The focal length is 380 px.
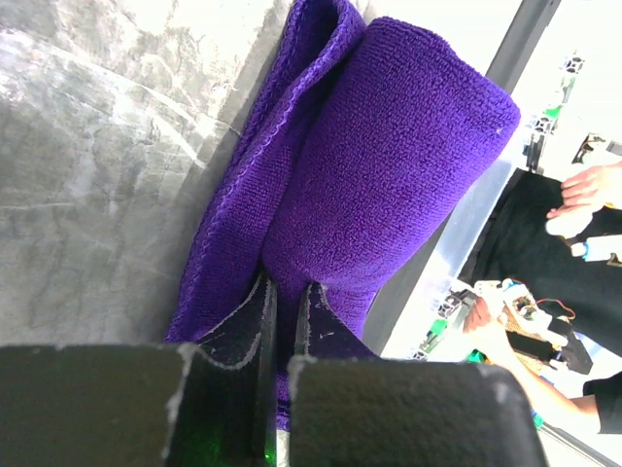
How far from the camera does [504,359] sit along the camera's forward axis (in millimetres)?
778

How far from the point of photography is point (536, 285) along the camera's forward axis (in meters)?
0.965

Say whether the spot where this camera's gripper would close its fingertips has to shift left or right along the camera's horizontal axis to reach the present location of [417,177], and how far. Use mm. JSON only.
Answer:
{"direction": "right", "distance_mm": 38}

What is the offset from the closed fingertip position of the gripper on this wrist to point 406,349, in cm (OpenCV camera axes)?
(17.7, 18.3, 52.0)

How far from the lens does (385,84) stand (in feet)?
0.363

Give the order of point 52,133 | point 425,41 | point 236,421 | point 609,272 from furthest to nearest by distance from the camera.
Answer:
point 609,272, point 425,41, point 52,133, point 236,421

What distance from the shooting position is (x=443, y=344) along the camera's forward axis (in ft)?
3.358

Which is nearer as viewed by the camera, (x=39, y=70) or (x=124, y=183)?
(x=39, y=70)

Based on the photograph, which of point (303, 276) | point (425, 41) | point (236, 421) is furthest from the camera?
point (303, 276)

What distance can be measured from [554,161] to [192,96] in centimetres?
99.8

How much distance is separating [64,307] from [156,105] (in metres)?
0.057

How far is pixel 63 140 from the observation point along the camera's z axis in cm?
8.0

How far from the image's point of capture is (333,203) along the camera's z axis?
4.76 inches

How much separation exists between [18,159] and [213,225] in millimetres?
53

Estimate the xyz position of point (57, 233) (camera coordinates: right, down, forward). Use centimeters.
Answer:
(-5.9, 0.0, 8.8)

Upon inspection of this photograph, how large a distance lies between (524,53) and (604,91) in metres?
0.627

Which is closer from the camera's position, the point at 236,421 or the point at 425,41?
the point at 236,421

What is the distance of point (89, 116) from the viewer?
0.269 feet

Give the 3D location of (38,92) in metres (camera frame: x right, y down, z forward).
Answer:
(-0.052, -0.028, 0.073)

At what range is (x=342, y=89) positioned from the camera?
11.8 cm

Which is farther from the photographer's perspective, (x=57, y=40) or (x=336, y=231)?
(x=336, y=231)

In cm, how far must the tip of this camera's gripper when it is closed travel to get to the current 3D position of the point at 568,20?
56.1

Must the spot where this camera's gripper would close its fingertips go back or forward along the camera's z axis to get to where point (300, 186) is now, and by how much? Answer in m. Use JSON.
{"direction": "back", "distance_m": 0.024}

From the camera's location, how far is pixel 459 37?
22.8 cm

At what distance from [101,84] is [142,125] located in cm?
1.4

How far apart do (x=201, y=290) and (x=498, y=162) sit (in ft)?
1.852

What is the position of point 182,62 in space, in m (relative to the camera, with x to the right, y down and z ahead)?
(-0.032, -0.043, 0.094)
